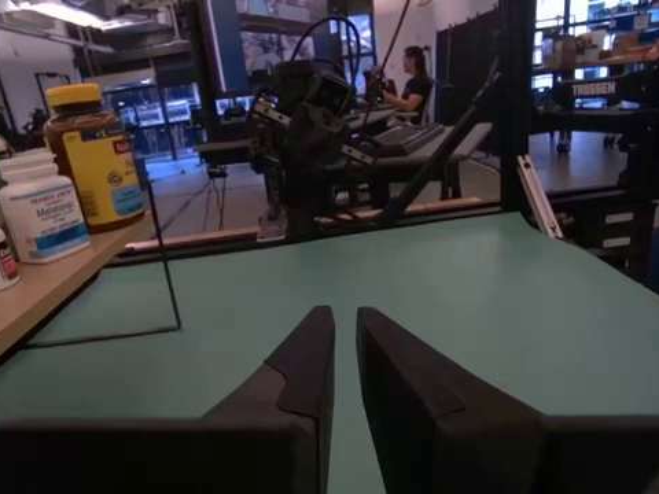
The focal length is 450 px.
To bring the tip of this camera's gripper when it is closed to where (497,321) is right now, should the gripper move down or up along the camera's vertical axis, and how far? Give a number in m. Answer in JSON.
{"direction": "down", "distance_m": 0.056}

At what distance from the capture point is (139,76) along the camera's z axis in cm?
468.5

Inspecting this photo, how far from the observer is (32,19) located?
14.154ft

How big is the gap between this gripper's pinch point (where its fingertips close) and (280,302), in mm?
454

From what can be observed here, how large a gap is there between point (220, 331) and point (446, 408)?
18.56 inches

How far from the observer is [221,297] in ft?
1.948

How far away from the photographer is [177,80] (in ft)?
15.618

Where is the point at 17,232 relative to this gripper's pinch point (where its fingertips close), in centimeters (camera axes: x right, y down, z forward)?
(-24.9, -3.2, 22.3)

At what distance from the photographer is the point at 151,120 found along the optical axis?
4.781 meters

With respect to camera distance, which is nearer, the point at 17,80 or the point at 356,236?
the point at 356,236

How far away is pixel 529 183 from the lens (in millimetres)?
721

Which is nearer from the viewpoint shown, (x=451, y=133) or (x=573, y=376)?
(x=573, y=376)

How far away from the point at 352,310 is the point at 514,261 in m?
0.235

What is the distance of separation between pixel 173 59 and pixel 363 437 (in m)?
5.196

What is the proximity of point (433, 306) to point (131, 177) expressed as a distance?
0.348 m

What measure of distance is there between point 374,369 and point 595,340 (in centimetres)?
40.4

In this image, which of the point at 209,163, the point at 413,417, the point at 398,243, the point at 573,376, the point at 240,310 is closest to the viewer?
the point at 413,417

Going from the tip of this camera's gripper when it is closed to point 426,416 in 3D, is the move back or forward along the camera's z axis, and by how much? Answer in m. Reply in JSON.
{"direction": "back", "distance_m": 0.049}

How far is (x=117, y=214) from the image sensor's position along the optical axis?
41.5 cm

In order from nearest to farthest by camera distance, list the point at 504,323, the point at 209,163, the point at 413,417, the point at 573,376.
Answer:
the point at 413,417, the point at 573,376, the point at 504,323, the point at 209,163

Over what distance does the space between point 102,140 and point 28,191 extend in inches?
3.64

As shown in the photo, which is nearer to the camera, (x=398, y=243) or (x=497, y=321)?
(x=497, y=321)

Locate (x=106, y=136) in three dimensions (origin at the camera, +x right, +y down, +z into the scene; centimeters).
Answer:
(-20.6, -10.2, 39.9)

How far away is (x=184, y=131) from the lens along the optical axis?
15.999ft

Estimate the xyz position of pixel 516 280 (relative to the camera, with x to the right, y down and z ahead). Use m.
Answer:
(0.223, 0.040, 0.542)

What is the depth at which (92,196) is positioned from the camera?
0.401 m

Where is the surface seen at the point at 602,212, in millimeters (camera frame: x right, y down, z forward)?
(460, -59, 774)
